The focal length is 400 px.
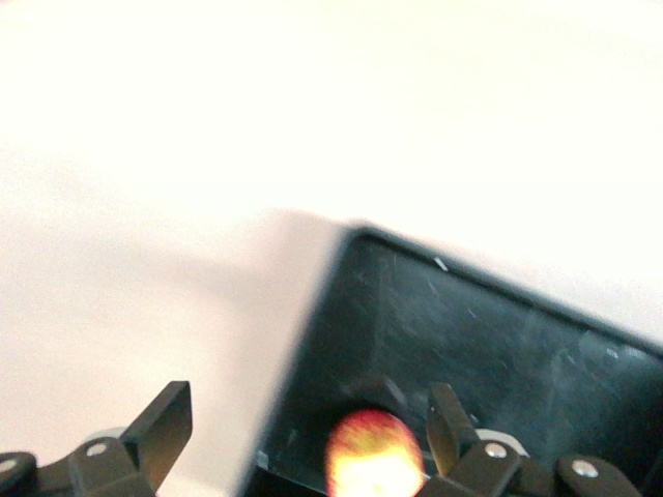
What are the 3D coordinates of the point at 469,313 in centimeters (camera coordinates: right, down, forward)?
(10.4, 4.6, 30.8)

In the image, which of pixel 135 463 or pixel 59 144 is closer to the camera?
pixel 135 463

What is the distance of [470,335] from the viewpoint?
310mm

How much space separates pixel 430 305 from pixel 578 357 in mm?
122

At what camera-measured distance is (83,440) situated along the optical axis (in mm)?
341

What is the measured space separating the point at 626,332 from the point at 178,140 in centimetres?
37.2

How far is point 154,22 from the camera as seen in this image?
293 mm

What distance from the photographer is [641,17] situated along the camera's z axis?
277 mm

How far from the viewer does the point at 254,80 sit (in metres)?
0.295

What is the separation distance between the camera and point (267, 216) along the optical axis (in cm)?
30.8

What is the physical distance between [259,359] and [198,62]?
23.2 centimetres

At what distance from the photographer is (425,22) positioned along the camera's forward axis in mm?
284

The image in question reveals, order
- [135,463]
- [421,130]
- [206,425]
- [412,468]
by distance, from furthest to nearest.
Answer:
[206,425] > [421,130] > [412,468] > [135,463]

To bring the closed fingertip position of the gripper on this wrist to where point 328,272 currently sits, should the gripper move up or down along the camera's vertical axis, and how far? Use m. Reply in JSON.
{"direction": "up", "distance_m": 0.047}

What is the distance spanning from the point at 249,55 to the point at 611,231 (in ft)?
0.978

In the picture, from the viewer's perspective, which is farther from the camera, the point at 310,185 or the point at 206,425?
the point at 206,425

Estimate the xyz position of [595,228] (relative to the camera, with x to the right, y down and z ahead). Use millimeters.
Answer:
(193, -18, 296)

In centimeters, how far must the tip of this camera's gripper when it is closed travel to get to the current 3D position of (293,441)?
19.2

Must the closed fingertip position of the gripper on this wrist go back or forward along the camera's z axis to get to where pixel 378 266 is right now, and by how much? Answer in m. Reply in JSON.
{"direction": "forward", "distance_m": 0.143}

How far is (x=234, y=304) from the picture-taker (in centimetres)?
31.8

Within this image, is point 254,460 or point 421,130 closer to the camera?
point 421,130

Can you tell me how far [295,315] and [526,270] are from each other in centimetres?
18.0

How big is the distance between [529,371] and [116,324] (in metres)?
0.333

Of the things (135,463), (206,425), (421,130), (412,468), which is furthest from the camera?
(206,425)

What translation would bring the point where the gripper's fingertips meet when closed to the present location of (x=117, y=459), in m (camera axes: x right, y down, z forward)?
(-0.044, -0.010, -0.064)

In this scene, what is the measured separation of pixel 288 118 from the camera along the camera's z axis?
0.976ft

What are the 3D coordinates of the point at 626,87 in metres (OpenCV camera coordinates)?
(0.207, -0.118, 0.283)
